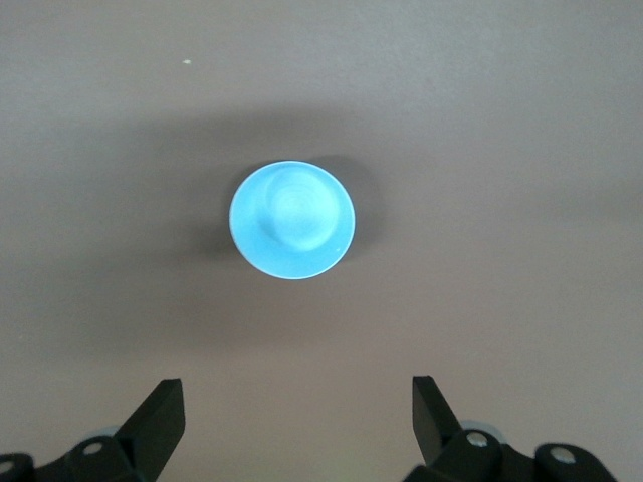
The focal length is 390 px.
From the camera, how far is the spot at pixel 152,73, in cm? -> It's 37.1 centimetres away.
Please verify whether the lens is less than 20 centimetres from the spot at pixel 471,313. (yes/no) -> No
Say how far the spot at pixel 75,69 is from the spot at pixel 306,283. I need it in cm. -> 31.7 centimetres
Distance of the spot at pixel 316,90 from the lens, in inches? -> It's about 14.7 inches away.
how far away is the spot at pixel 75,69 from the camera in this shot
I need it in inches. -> About 14.6 inches from the camera.
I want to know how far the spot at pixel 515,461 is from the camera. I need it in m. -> 0.101 metres, roughly.
